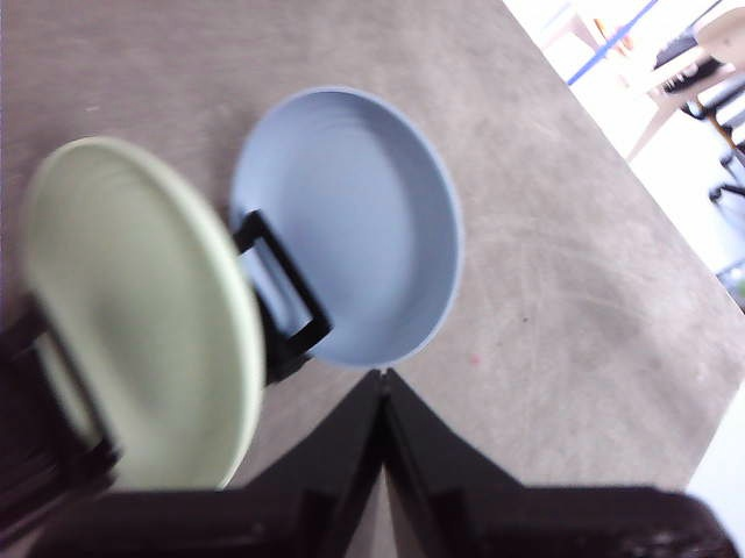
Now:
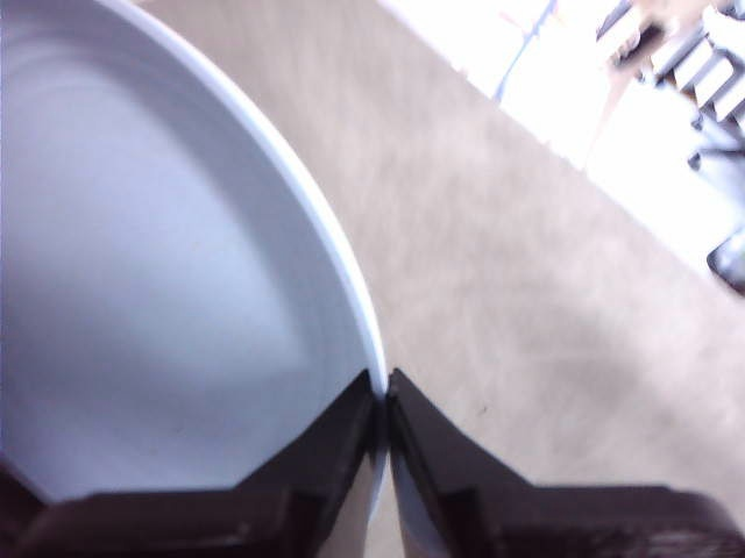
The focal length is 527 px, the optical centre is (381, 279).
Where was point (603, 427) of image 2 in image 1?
[608, 355]
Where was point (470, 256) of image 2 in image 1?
[533, 210]
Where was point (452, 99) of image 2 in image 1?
[537, 85]
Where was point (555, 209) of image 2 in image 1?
[602, 192]
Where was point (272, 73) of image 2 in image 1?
[405, 33]
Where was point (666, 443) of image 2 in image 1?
[651, 379]
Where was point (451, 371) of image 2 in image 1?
[506, 287]
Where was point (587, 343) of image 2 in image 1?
[607, 295]
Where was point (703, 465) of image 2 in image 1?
[676, 402]
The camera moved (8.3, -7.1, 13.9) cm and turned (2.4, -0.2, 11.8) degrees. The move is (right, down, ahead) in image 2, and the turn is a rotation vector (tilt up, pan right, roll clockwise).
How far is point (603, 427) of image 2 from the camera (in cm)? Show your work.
Same point in image 1: (608, 355)
Lens distortion: small
Without the rotation = (608, 355) rotated by (-2.4, 0.2, -11.8) degrees = (624, 329)
Shift in y = 329 - 427 = -98 px
Pixels from centre = 329 - 279 = 50 px
Depth = (focal length * move down - pixels from centre * move ahead) / shift = (527 * (-7.1) - 50 * 13.9) / (-98) = (-3741.7 - 695) / (-98) = -4436.7 / (-98) = 45.3 cm
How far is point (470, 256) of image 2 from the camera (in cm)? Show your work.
Same point in image 1: (533, 210)
Lens distortion: small
Without the rotation = (533, 210) rotated by (-2.4, 0.2, -11.8) degrees = (519, 203)
Shift in y = 203 - 256 = -53 px
Pixels from centre = 203 - 279 = -76 px
Depth = (focal length * move down - pixels from centre * move ahead) / shift = (527 * (-7.1) - (-76) * 13.9) / (-53) = (-3741.7 - (-1056.4)) / (-53) = -2685.3 / (-53) = 50.7 cm
